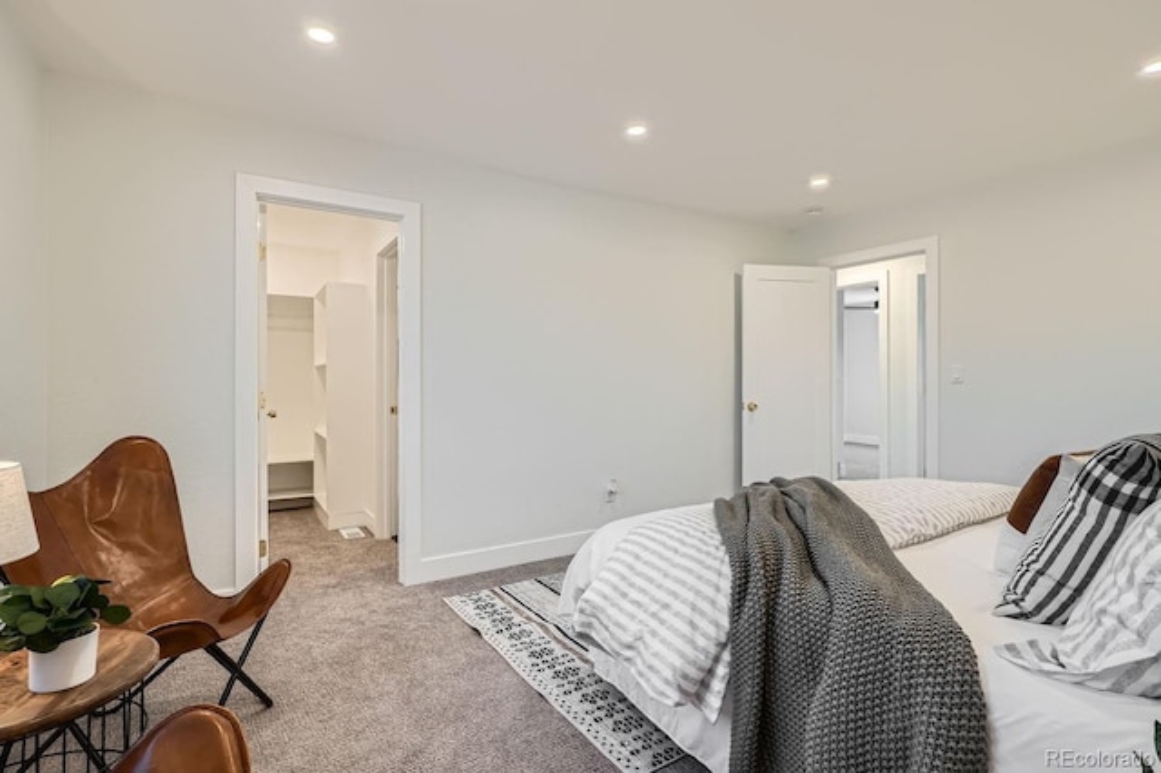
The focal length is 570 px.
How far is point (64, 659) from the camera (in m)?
1.185
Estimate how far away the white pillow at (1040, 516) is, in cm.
162.6
